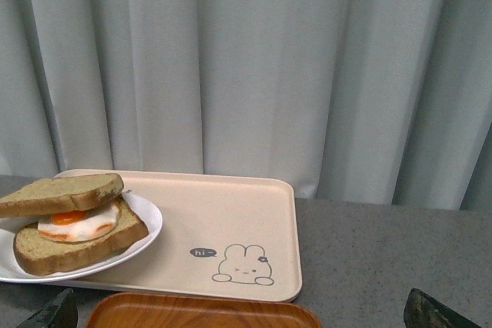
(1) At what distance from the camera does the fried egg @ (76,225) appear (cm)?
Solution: About 42.0 centimetres.
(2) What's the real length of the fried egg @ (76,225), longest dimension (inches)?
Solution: About 3.2 inches.
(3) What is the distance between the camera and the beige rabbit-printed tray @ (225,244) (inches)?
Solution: About 19.4 inches.
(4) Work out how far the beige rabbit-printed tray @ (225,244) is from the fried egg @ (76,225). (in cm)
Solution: About 18.0 centimetres.
